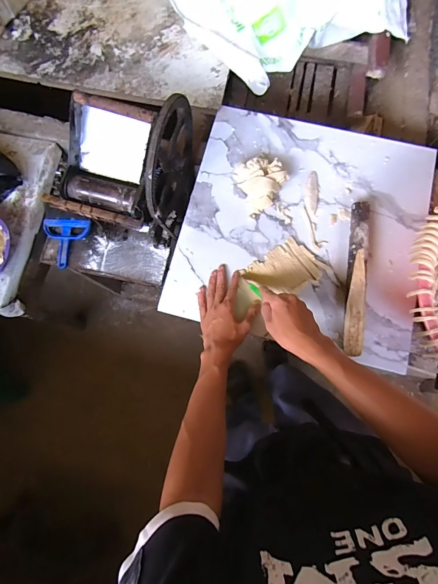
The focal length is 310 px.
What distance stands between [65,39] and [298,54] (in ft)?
2.48

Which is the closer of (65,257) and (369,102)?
(65,257)

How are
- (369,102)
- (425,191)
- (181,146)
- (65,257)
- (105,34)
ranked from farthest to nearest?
(369,102) → (105,34) → (65,257) → (181,146) → (425,191)

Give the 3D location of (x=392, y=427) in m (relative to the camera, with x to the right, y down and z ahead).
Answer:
(0.206, 0.161, 0.374)

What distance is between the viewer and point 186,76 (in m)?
1.01

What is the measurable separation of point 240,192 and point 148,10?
867 millimetres

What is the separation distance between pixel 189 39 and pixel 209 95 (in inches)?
8.43

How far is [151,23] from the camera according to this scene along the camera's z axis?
1.05 m

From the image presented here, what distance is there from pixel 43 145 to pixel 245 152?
689 millimetres

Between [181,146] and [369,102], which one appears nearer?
[181,146]

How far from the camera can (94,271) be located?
0.91m

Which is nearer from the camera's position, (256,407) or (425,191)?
(425,191)

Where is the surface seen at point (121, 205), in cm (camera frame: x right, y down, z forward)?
(-21.1, -18.7, 68.1)

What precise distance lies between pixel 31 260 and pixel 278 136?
0.80 metres

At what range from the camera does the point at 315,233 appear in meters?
0.66

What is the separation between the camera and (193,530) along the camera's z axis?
0.29m

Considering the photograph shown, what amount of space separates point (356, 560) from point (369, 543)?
25 millimetres

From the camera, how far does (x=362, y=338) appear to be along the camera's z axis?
58.7 cm

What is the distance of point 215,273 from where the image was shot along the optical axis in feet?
2.10

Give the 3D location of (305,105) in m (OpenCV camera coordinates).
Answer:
(0.322, -0.698, 1.178)

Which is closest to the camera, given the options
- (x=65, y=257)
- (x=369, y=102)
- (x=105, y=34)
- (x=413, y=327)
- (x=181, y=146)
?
(x=413, y=327)

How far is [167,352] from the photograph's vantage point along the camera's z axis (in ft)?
4.98

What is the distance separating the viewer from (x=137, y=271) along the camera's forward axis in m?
0.89
